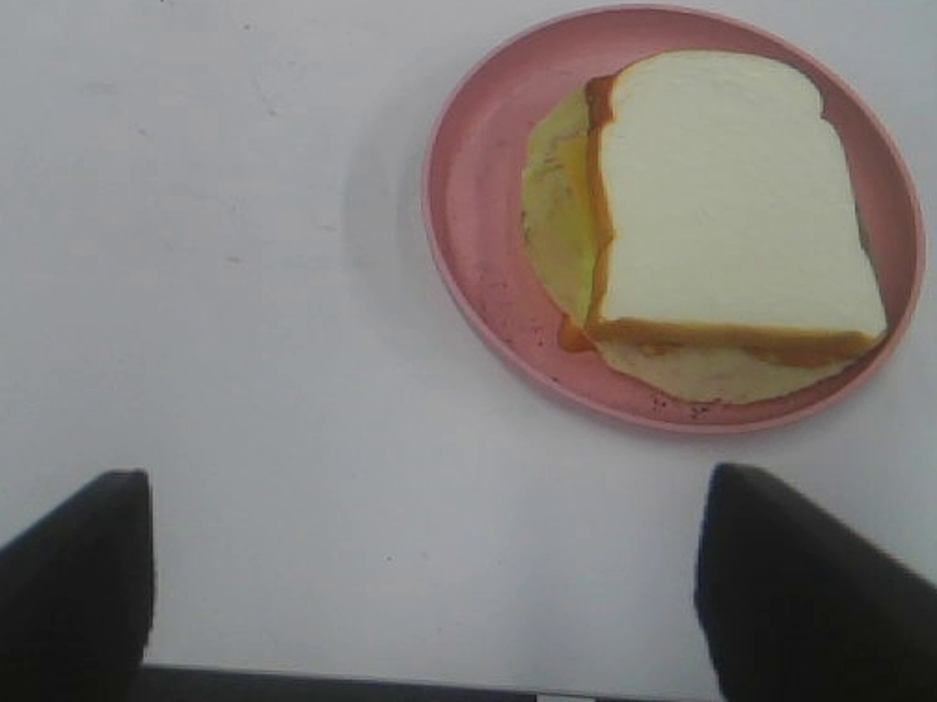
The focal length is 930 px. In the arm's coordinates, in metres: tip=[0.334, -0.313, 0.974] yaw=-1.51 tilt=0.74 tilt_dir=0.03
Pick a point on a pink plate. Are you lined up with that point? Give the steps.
Pink plate: pixel (494, 107)
Where the gripper would land if lowered vertically: (392, 616)
Gap right in the picture: about 0.046 m
Gap up in the picture: about 0.224 m
Picture right, in the arm's axes = (cos(yaw), sin(yaw)) = (cos(-1.51), sin(-1.51)) = (0.061, -0.998)
Picture up, in the arm's axes = (-sin(yaw), cos(yaw)) = (0.998, 0.061)
Move = gap right * picture right + gap up * picture up = 0.046 * (0.061, -0.998) + 0.224 * (0.998, 0.061) = (0.226, -0.032) m
Target = tip + move = (0.334, -0.313) + (0.226, -0.032) = (0.560, -0.345) m
Length of the move = sqrt(0.226^2 + (-0.032)^2) = 0.228 m
Lined up (within 0.02 m)? 0.228 >= 0.02, so no
